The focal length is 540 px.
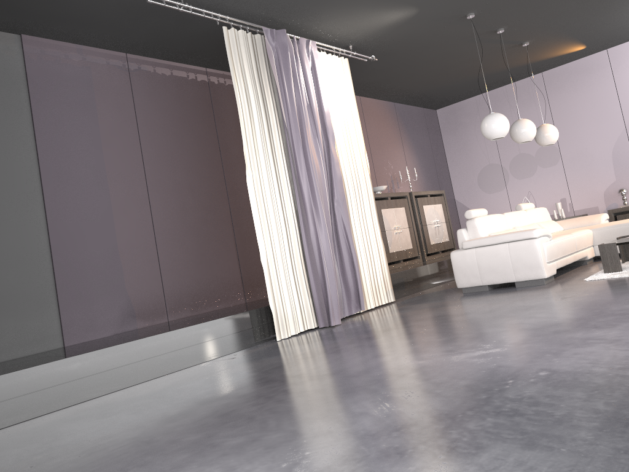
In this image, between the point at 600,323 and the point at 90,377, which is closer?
the point at 600,323

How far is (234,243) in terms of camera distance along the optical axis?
237 inches

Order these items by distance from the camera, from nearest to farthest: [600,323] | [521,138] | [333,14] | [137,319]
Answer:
[600,323] < [137,319] < [333,14] < [521,138]

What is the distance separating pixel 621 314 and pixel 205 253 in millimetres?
3892

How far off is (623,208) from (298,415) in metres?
7.44

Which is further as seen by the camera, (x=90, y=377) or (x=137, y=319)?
(x=137, y=319)

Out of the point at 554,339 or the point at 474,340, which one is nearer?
the point at 554,339

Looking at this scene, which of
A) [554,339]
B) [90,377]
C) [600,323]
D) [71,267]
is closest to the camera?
[554,339]

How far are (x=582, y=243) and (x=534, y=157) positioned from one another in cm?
347

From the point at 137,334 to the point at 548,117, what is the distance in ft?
24.7

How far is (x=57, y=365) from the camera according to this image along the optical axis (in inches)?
135

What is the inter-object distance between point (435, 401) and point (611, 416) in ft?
2.14

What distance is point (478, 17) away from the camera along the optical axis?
6.22 metres

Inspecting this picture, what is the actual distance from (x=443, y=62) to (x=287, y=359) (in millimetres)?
5379

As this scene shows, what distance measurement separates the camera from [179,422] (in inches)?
99.7

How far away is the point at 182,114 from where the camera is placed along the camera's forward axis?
19.2 feet

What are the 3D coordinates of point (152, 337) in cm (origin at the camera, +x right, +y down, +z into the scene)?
(-118, 93, 396)

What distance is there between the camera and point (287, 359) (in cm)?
369

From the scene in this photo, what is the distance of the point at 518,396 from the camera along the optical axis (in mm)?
2001

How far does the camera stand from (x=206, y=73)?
6.21 meters

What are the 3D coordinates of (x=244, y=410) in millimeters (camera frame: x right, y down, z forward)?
(-328, 937, 2536)

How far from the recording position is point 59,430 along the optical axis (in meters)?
2.82

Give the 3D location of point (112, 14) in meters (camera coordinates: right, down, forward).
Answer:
(-1.73, -1.67, 4.66)
